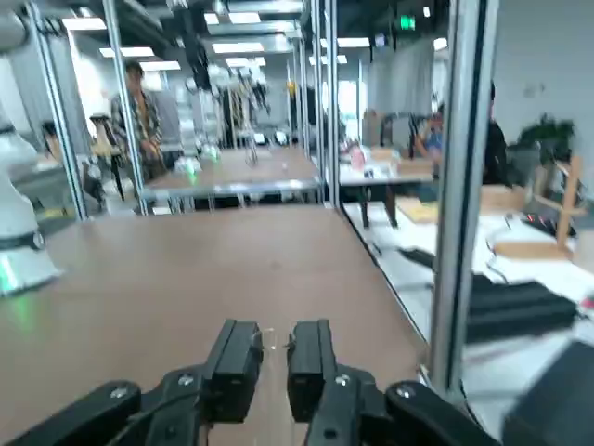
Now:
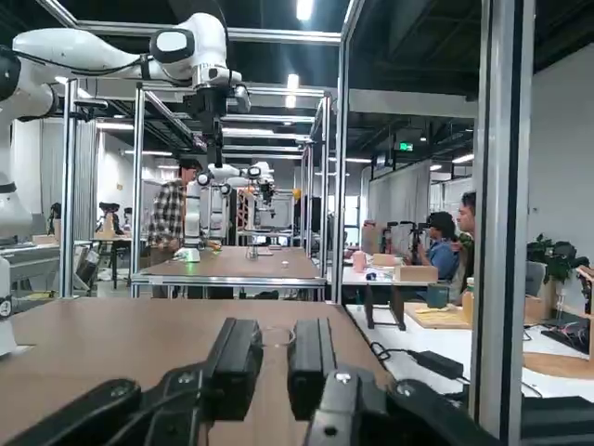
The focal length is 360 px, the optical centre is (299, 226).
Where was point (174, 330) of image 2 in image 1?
[188, 244]
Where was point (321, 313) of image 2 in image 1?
[320, 216]
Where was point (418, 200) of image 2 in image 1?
[419, 84]
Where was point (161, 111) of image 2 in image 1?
[133, 7]
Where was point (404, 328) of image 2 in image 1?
[396, 225]
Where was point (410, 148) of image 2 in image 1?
[412, 22]
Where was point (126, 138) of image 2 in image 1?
[101, 37]
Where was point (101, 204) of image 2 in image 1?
[91, 118]
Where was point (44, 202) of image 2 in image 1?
[31, 119]
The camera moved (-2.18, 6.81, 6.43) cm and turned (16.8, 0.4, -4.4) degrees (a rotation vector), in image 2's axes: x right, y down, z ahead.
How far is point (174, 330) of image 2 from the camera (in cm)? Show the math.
In image 1: (188, 244)
Lens distortion: small
With the camera's turn undone = (188, 244) rotated by (-16.8, -0.4, 4.4) degrees = (173, 345)
Disparity in y = 345 - 330 = 15 px
Pixels from centre = 345 - 226 = 119 px
Depth = (focal length * move down - pixels from centre * move ahead) / disparity = (360 * 6.81 - 119 * 6.43) / 15 = (2451.6 - 765.17) / 15 = 1686.43 / 15 = 112.4 cm
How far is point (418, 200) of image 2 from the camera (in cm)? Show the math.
In image 1: (419, 84)
Lens distortion: small
With the camera's turn undone = (419, 84) rotated by (-16.8, -0.4, 4.4) degrees = (415, 205)
Disparity in y = 205 - 200 = 5 px, too small to triangulate
Depth ≈ 612.6 cm
